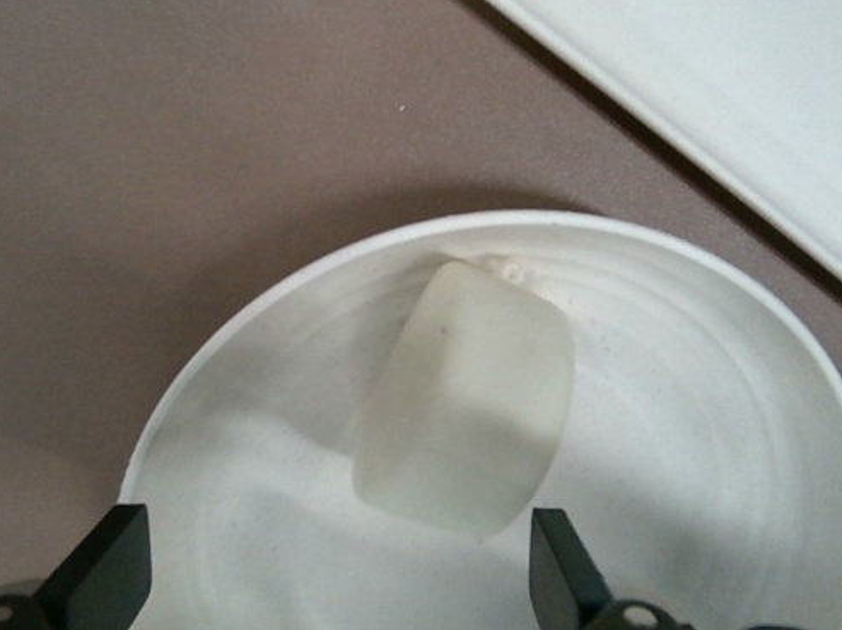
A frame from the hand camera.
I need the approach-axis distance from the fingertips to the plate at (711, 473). Close to 0.9 in.
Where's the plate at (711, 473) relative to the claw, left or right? Right, I think.
